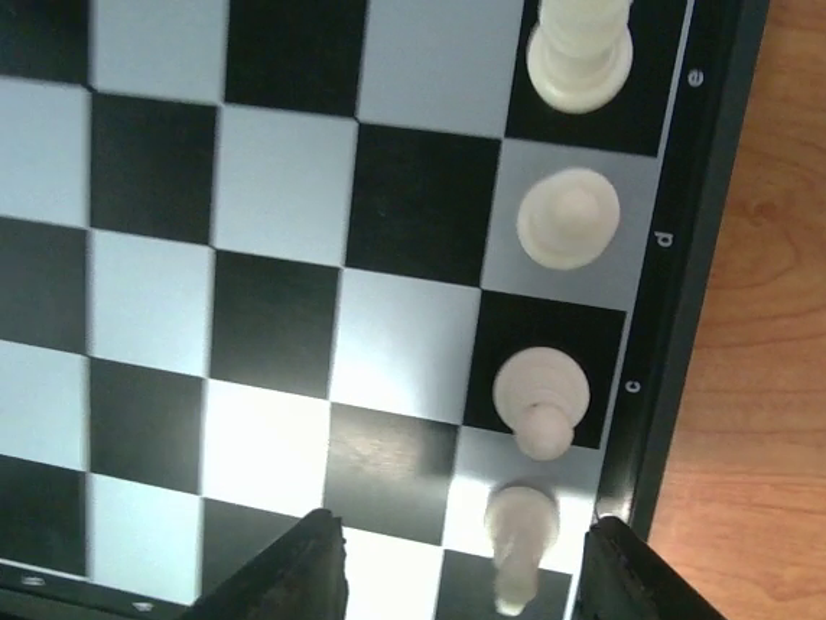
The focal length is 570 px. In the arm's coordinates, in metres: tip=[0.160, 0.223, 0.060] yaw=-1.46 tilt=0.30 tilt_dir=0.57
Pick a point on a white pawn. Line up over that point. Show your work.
White pawn: pixel (579, 51)
Spot straight below the gripper: (492, 464)
Error right in the image ≈ 0.016 m
Error up in the image ≈ 0.081 m
Image right, in the arm's axes = (cos(yaw), sin(yaw)) = (cos(-1.46), sin(-1.46)) = (0.111, -0.994)
Image up, in the arm's axes = (-sin(yaw), cos(yaw)) = (0.994, 0.111)
Move = error right × image right + error up × image up = 0.016 × (0.111, -0.994) + 0.081 × (0.994, 0.111) = (0.082, -0.007) m
Target = tip + move = (0.160, 0.223) + (0.082, -0.007) = (0.242, 0.216) m
Distance to move = √(0.082² + (-0.007)²) = 0.082 m
Already lined up (within 0.02 m)? 0.082 ≥ 0.02, so no
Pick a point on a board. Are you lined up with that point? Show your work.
Board: pixel (270, 288)
Spot straight below the gripper: (492, 464)
Error right in the image ≈ -0.051 m
Error up in the image ≈ 0.040 m
Image right, in the arm's axes = (cos(yaw), sin(yaw)) = (cos(-1.46), sin(-1.46)) = (0.111, -0.994)
Image up, in the arm's axes = (-sin(yaw), cos(yaw)) = (0.994, 0.111)
Move = error right × image right + error up × image up = -0.051 × (0.111, -0.994) + 0.040 × (0.994, 0.111) = (0.034, 0.055) m
Target = tip + move = (0.160, 0.223) + (0.034, 0.055) = (0.194, 0.278) m
Distance to move = √(0.034² + 0.055²) = 0.065 m
Lined up (within 0.02 m)? 0.065 ≥ 0.02, so no
